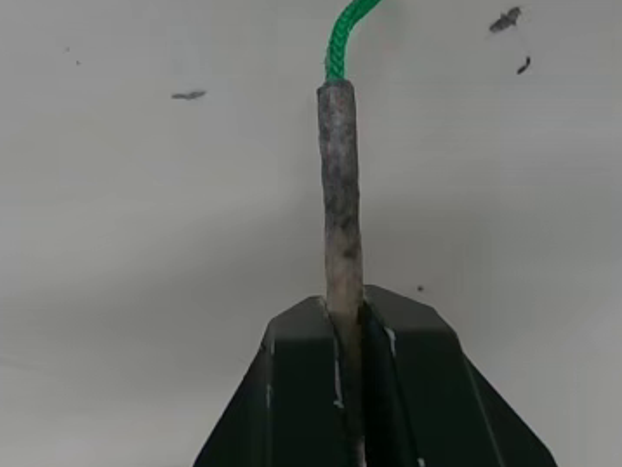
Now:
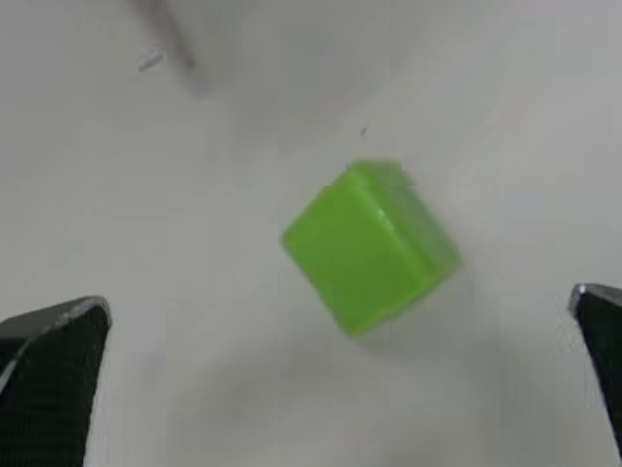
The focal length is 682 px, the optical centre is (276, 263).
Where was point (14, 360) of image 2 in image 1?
on the gripper
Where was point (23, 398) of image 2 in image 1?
on the gripper
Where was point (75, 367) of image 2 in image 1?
on the gripper
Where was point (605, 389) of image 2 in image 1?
on the gripper
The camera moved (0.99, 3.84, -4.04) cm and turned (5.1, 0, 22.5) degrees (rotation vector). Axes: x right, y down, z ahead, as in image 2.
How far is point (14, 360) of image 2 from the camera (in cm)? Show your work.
Match in image 1: it moves with the camera, so can't triangulate
Depth by eye ≈ 7.0 cm
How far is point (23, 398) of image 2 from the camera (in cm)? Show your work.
Match in image 1: it moves with the camera, so can't triangulate
Depth by eye ≈ 7.0 cm
